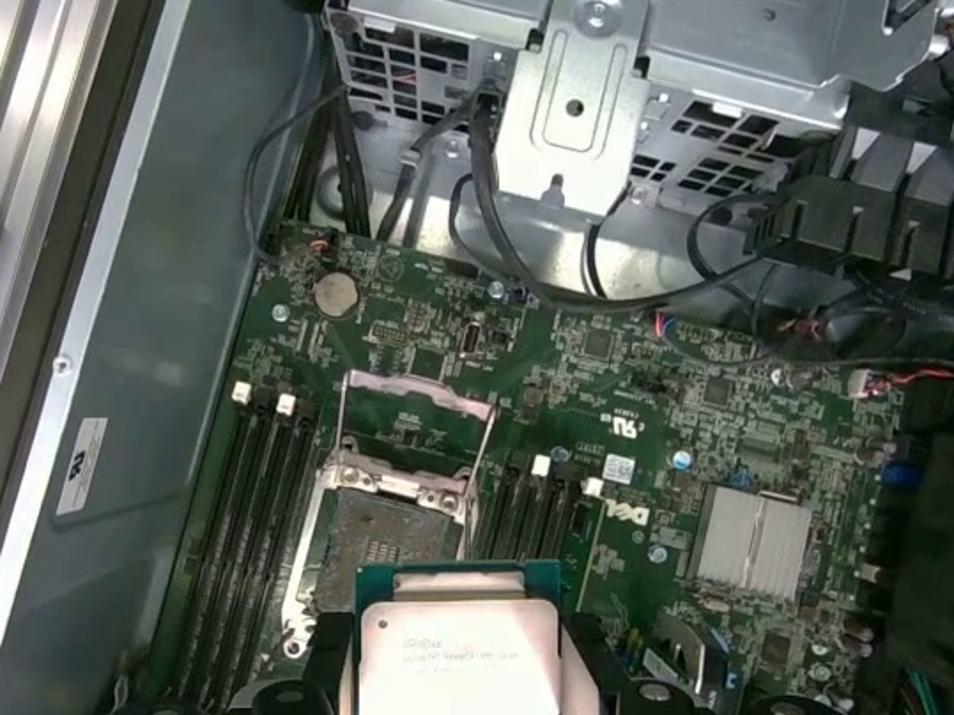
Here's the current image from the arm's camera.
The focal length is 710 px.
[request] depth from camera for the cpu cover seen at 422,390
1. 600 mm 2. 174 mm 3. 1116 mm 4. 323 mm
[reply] 4. 323 mm
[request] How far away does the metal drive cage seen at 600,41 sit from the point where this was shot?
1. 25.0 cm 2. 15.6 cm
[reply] 1. 25.0 cm
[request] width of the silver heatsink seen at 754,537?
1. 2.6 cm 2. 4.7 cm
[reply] 2. 4.7 cm
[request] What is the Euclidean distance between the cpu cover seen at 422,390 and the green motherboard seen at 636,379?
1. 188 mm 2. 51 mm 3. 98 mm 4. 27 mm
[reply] 3. 98 mm
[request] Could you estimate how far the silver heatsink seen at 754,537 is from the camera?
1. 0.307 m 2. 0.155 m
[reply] 1. 0.307 m
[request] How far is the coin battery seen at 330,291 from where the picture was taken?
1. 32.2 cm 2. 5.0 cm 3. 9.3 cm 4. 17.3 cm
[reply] 1. 32.2 cm
